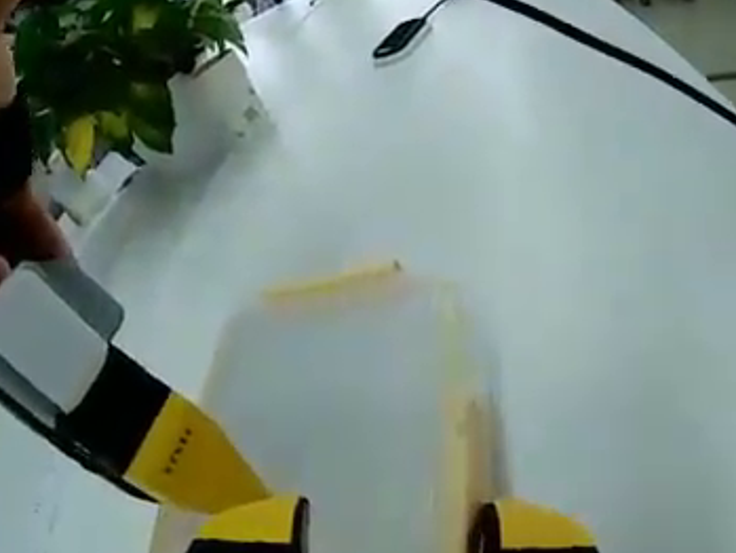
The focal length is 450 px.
Find the distance between the yellow latch near [334, 279] and the surface at [55, 351].
[A] 21.6 centimetres
[B] 91.7 centimetres
[C] 189.2 centimetres
[D] 44.5 centimetres
[A] 21.6 centimetres
Find the distance between the white table near [678, 323] and the potted plant near [117, 49].
[A] 95.0 centimetres
[B] 53.3 centimetres
[C] 301.5 centimetres
[D] 169.3 centimetres
[B] 53.3 centimetres
Find the distance between the surface at [734, 395] and the surface at [726, 193].
[A] 12.9 centimetres
[B] 33.5 centimetres
[C] 54.1 centimetres
[D] 20.8 centimetres
[A] 12.9 centimetres
